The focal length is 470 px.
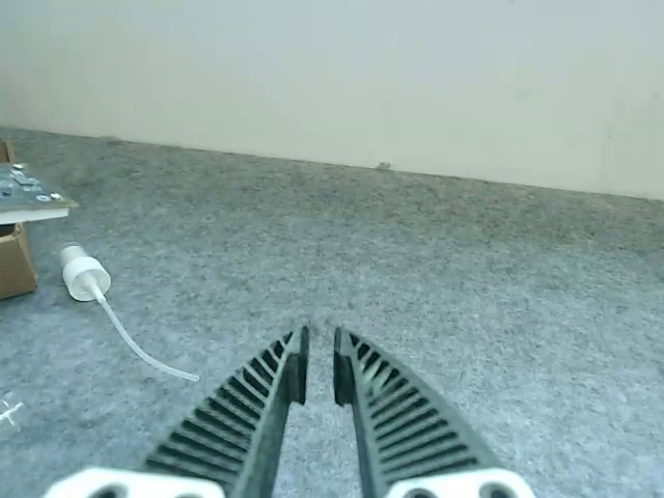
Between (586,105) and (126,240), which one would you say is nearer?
(126,240)

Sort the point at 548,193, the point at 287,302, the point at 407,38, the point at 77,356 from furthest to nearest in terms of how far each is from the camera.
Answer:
the point at 548,193 > the point at 407,38 > the point at 287,302 > the point at 77,356

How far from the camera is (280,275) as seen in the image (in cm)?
31.5

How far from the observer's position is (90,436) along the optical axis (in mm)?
214

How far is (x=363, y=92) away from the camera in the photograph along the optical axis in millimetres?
415

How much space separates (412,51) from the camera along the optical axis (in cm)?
39.1

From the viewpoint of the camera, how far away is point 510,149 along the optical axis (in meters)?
0.433

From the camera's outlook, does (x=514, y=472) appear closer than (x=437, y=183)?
Yes

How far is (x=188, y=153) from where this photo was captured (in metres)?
0.448

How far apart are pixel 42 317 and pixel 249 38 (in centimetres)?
26.9

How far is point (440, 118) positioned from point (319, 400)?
0.939ft

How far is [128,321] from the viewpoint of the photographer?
0.895 feet

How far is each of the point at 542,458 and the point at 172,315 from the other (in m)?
0.212

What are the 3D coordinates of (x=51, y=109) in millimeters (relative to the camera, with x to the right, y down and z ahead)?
(-283, -135, 452)

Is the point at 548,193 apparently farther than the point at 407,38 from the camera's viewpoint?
Yes

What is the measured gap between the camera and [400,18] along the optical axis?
37.7 cm

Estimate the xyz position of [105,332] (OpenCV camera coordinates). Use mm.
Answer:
(-135, 47, 265)

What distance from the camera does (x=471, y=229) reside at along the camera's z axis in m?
0.378

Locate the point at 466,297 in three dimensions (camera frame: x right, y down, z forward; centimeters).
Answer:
(8.1, 3.2, 31.1)

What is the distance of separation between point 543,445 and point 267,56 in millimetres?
355

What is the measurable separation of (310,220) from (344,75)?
137mm

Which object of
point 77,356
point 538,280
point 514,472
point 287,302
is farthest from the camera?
point 538,280

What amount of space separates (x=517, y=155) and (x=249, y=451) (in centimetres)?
41.5
